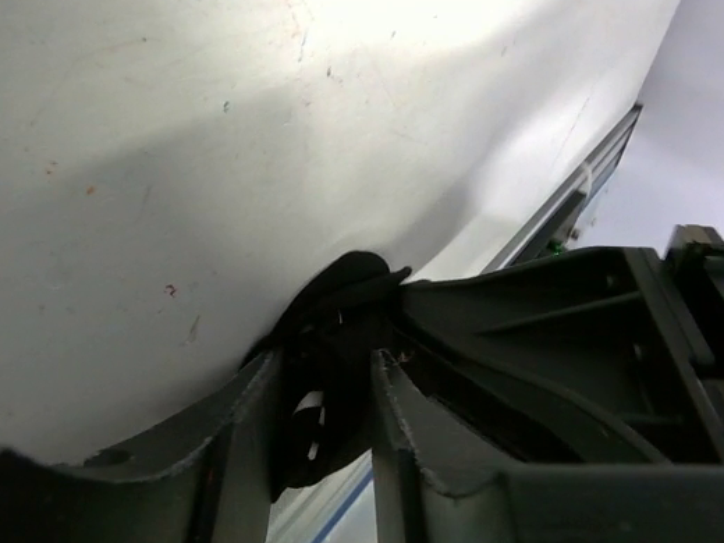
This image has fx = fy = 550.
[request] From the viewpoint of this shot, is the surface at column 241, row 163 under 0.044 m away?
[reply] no
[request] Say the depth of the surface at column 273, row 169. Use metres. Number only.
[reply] 0.115
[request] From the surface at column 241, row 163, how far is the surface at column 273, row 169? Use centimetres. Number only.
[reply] 1.0
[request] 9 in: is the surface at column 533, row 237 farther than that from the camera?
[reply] yes
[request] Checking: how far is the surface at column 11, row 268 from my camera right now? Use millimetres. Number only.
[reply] 75
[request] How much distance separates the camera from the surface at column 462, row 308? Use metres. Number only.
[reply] 0.169
